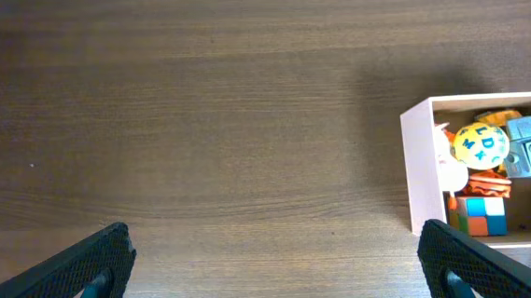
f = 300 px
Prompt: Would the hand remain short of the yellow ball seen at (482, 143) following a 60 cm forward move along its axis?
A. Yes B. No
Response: B.

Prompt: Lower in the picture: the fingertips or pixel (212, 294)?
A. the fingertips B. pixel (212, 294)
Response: B.

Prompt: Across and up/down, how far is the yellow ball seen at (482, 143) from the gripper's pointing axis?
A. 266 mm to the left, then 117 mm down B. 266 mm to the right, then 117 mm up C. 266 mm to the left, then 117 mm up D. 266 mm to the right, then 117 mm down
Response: D.

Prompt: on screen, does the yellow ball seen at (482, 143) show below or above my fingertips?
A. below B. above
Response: B.

